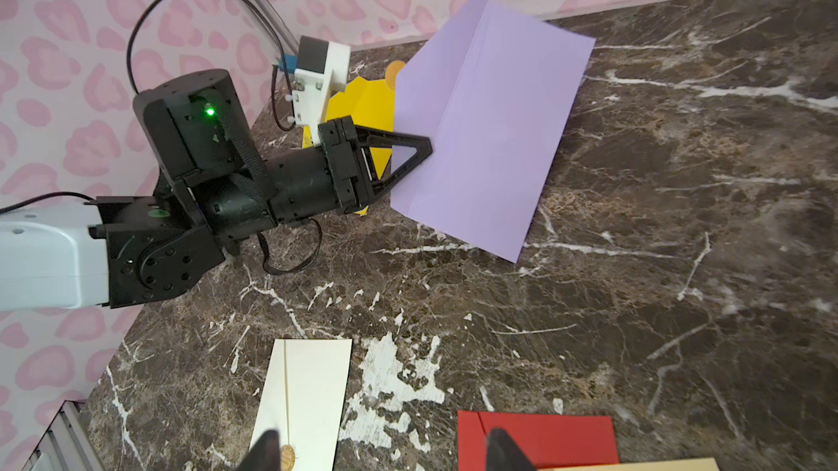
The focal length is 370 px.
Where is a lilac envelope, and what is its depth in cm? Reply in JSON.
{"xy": [488, 84], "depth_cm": 35.7}
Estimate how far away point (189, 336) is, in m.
0.526
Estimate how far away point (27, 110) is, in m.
0.518
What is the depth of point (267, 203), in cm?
30.2
